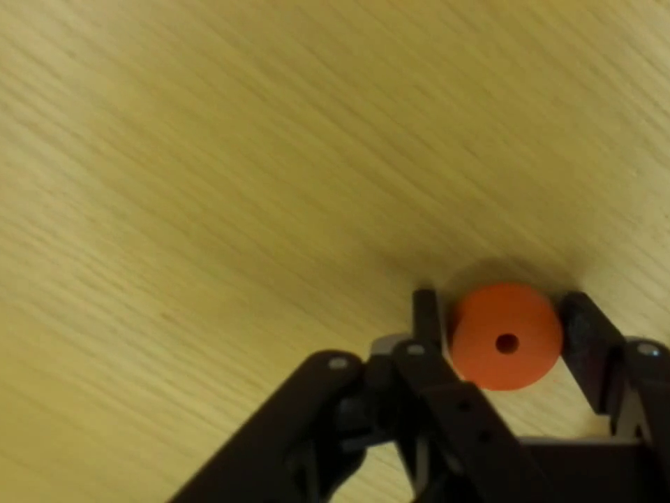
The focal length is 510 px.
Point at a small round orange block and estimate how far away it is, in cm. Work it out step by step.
Location: (481, 334)
Endpoints: (505, 281), (505, 390)
Apparent size = 390 - 281 = 109 px
Physical size: about 3.5 cm
Distance from the camera = focal length * physical size / apparent size = 510 * 3.5 / 109 = 16.4 cm
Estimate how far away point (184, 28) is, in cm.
13.7
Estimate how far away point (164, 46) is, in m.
0.138
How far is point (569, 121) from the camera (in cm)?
14.6
